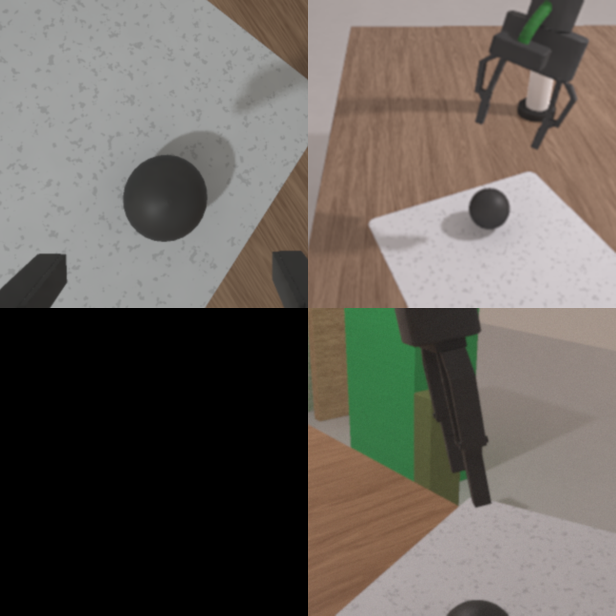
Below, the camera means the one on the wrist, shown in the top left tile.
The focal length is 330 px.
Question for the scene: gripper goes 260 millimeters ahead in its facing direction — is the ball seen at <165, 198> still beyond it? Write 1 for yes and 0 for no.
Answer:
0
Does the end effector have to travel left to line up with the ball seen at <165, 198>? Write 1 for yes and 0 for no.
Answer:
1
